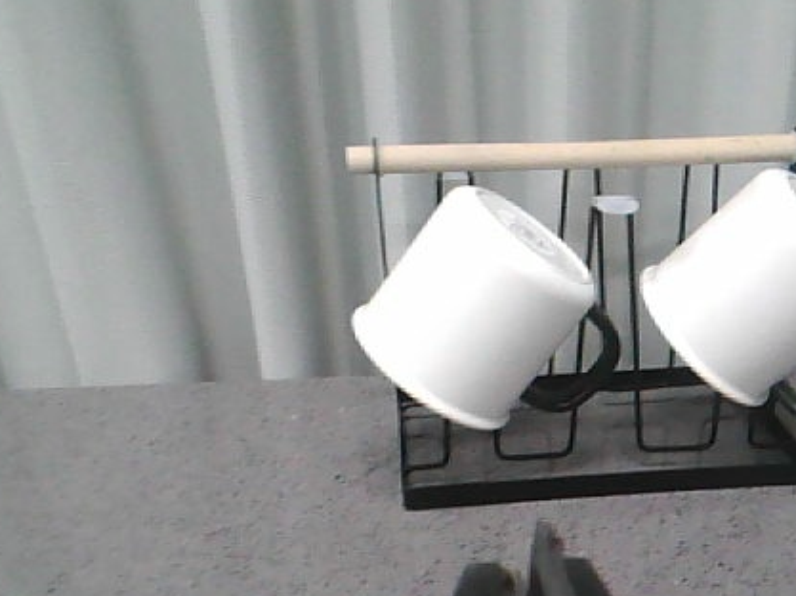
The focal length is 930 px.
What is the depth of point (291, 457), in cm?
55.3
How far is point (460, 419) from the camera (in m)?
0.449
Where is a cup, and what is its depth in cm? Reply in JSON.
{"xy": [489, 291], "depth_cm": 41.9}
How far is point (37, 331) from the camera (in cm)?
62.6
